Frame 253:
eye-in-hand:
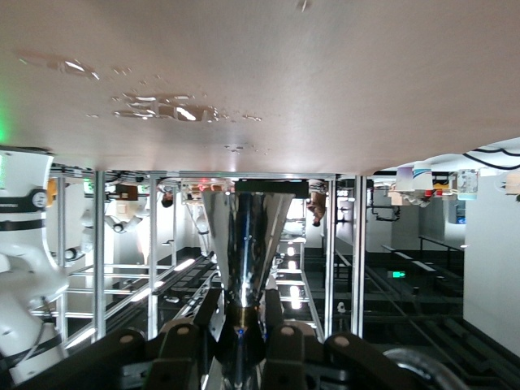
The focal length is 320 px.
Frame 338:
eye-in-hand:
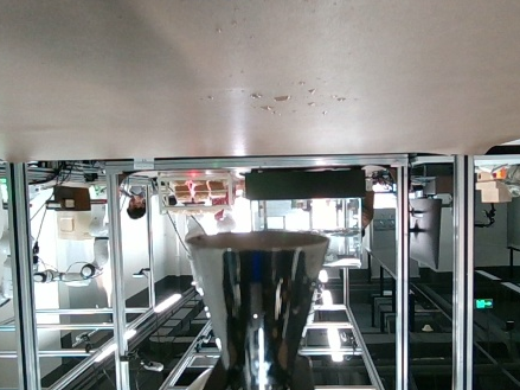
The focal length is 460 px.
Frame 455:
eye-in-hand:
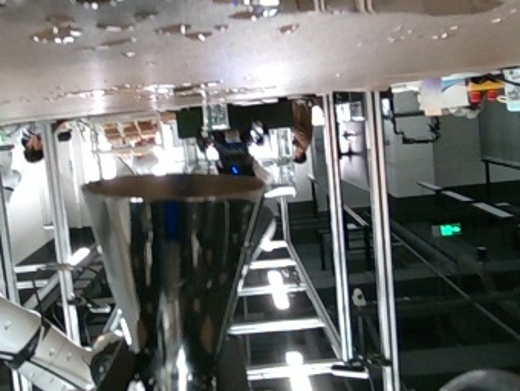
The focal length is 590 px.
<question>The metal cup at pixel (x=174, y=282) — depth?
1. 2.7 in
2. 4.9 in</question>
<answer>2.</answer>
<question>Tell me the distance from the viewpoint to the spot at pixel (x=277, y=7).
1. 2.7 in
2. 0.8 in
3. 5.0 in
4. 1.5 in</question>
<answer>3.</answer>
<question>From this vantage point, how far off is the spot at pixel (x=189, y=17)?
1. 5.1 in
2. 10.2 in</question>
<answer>1.</answer>
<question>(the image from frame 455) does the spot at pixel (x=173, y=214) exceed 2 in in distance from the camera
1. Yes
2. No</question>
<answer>1.</answer>
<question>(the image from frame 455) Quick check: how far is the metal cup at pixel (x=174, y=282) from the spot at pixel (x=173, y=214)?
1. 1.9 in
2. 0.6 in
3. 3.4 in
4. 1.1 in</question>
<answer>2.</answer>
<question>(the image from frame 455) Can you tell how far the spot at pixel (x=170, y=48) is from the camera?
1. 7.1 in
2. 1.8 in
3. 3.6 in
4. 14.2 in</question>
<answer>1.</answer>
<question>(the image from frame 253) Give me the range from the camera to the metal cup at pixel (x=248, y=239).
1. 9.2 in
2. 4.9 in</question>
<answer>2.</answer>
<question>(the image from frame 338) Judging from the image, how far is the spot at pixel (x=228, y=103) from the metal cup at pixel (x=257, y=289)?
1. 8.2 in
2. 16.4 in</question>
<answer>2.</answer>
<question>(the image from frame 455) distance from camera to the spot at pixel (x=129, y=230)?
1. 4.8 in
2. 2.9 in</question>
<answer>1.</answer>
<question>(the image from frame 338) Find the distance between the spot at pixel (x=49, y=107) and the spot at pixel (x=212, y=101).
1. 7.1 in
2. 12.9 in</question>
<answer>1.</answer>
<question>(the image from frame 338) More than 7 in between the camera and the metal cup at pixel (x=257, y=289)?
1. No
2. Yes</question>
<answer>1.</answer>
